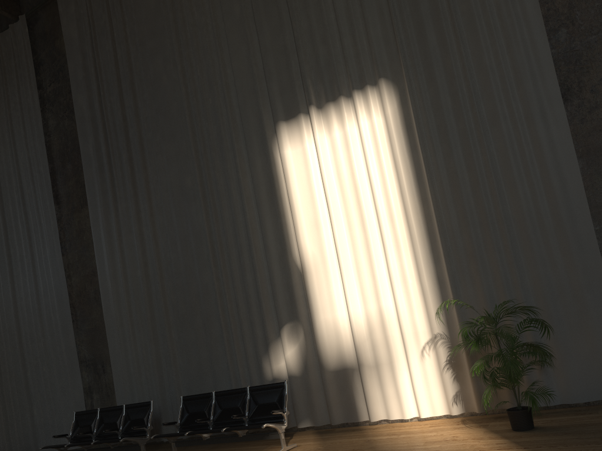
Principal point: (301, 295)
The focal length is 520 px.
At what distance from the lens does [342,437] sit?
6587 mm

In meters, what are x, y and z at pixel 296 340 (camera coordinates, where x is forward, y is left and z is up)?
(7.39, 0.06, -0.64)

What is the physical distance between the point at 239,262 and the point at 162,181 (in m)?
2.06

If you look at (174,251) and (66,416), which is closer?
(174,251)

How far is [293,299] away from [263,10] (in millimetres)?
4269

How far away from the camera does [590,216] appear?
562cm

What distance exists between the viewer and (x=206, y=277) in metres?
8.16

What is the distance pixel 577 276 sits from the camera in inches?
223

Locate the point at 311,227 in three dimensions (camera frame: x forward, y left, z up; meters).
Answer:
(7.26, -0.15, 0.95)

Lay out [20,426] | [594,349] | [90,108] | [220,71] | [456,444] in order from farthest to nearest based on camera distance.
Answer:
[20,426] → [90,108] → [220,71] → [594,349] → [456,444]

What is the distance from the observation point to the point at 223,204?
796 centimetres

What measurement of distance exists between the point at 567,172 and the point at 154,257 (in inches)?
242

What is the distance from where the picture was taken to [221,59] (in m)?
7.93

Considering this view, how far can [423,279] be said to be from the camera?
644 centimetres

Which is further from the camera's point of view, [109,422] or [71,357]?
[71,357]

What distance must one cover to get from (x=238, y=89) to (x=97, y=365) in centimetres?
558

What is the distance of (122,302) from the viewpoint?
30.0 ft

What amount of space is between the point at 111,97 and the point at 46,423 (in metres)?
6.32

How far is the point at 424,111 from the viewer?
646 cm

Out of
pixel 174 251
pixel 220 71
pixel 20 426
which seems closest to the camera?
pixel 220 71

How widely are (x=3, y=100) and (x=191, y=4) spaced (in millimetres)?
5015

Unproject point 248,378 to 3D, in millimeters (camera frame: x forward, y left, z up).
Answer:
(7843, 799, -1264)

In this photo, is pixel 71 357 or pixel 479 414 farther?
pixel 71 357
